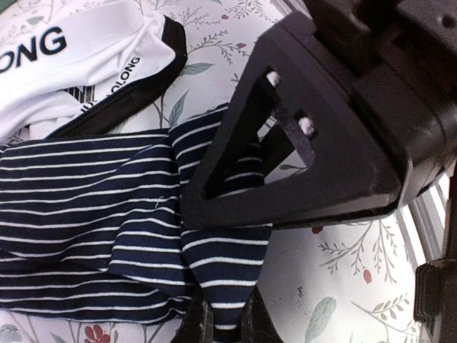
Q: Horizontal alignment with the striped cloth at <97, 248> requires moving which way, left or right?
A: left
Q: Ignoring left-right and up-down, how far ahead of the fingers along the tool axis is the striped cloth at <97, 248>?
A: 8 mm
